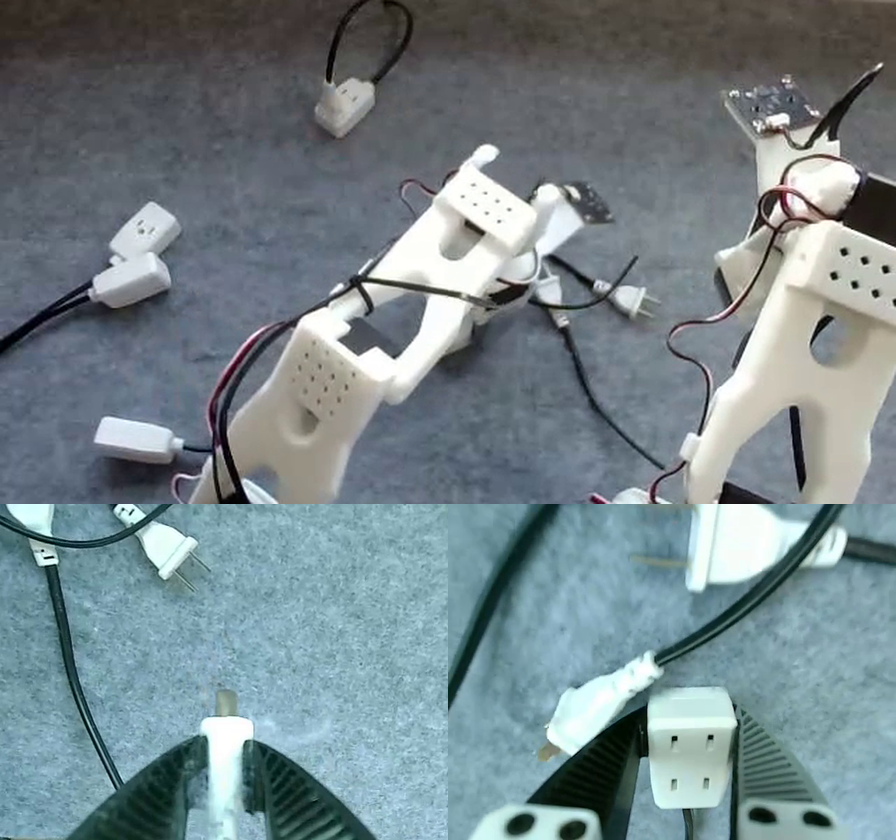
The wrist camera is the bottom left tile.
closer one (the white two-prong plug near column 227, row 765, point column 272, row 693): the white two-prong plug near column 227, row 765
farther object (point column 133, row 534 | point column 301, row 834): point column 133, row 534
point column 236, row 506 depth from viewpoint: 22.4 centimetres
